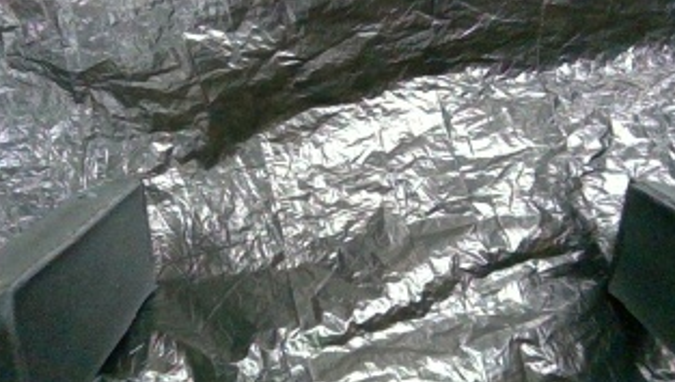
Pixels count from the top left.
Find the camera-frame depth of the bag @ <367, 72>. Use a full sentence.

The distance from the camera to the bag @ <367, 72> is 4.8 inches.

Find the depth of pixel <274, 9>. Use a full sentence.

The distance from the camera to pixel <274, 9> is 4.9 inches.

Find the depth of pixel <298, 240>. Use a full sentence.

The distance from the camera to pixel <298, 240> is 4.4 inches.

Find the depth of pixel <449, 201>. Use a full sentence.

The distance from the camera to pixel <449, 201> is 4.4 inches.

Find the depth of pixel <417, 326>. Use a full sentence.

The distance from the camera to pixel <417, 326> is 4.1 inches.

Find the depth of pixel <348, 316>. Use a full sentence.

The distance from the camera to pixel <348, 316> is 4.0 inches.

